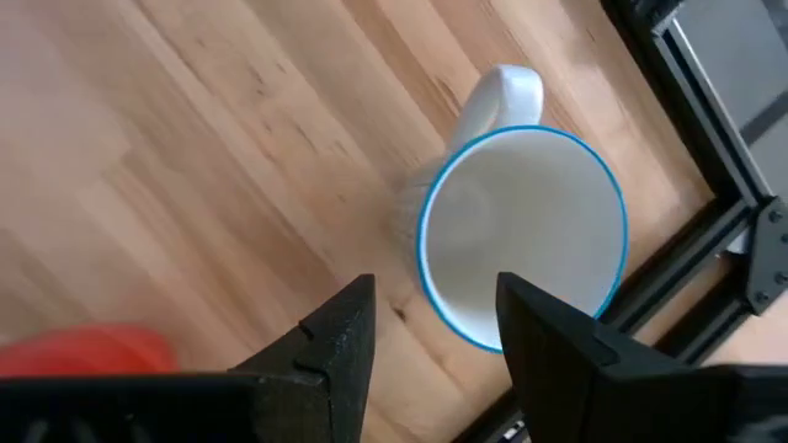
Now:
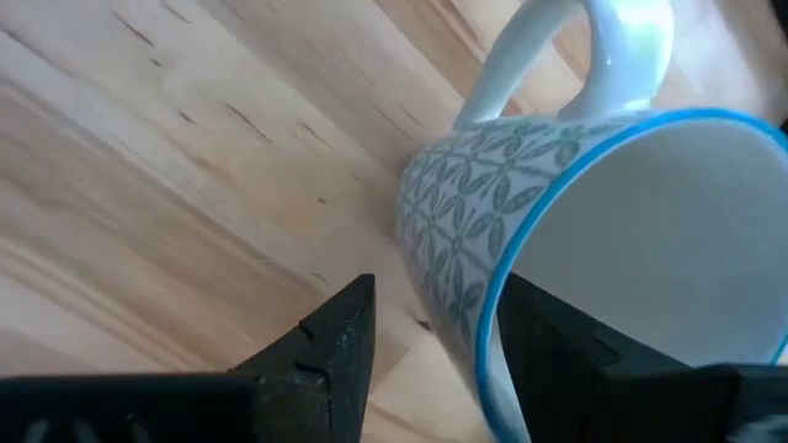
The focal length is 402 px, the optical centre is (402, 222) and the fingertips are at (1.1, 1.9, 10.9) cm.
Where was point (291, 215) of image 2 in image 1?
[318, 203]
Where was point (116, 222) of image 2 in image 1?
[205, 183]
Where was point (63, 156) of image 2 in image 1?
[188, 135]
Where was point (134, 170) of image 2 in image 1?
[227, 152]
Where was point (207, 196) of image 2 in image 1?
[267, 178]
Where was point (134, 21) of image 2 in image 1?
[254, 67]
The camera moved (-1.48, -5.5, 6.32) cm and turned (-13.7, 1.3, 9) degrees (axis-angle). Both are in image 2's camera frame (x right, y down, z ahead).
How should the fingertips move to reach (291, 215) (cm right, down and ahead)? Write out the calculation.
Same point in image 1: (318, 203)
Lens distortion: small
Corrected for the turn = (318, 203) rotated by (13.7, -1.3, -9) degrees = (295, 119)
Disparity in y = 119 − 215 = -96 px
Pixels from centre = 119 − 222 = -103 px
Depth = (focal length × move down − pixels from centre × move ahead) ÷ disparity = (402 × (-5.5) − (-103) × 6.32) ÷ (-96) = (-2211 − (-650.96)) ÷ (-96) = -1560.04 ÷ (-96) = 16.3 cm
Right of the camera = (x − centre x) × depth ÷ focal length = (291 − 402) × 16.3 ÷ 402 = -4.5 cm
Down from the camera = (y − centre y) × depth ÷ focal length = (215 − 222) × 16.3 ÷ 402 = -0.3 cm
From the fingertips = (right, down, depth) − fingertips = (-4.5, -0.3, 16.3) − (1.1, 1.9, 10.9) = (-5.6, -2.2, 5.4) cm
Between the fingers? no
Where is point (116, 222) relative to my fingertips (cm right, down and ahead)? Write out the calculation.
Same point in image 1: (205, 183)
Lens distortion: small
Corrected for the turn = (205, 183) rotated by (13.7, -1.3, -9) degrees = (173, 116)
Disparity in y = 116 − 222 = -106 px
Pixels from centre = 116 − 222 = -106 px
Depth = (focal length × move down − pixels from centre × move ahead) ÷ disparity = (402 × (-5.5) − (-106) × 6.32) ÷ (-106) = (-2211 − (-669.92)) ÷ (-106) = -1541.08 ÷ (-106) = 14.5 cm
Right of the camera ≈ -10.5 cm
Down from the camera ≈ 0.0 cm
From the fingertips = (right, down, depth) − fingertips = (-10.5, 0.0, 14.5) − (1.1, 1.9, 10.9) = (-11.6, -1.9, 3.6) cm
Between the fingers? no
